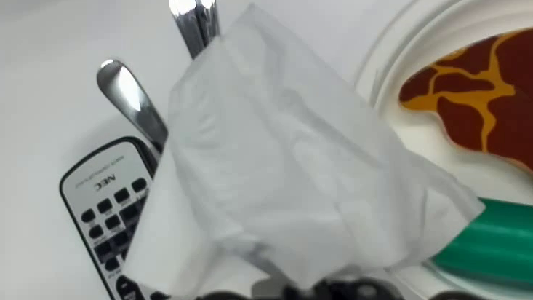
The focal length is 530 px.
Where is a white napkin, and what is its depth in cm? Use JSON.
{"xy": [298, 199], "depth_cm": 14.0}
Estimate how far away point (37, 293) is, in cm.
29.1
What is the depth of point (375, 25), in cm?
23.4
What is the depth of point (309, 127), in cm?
14.1
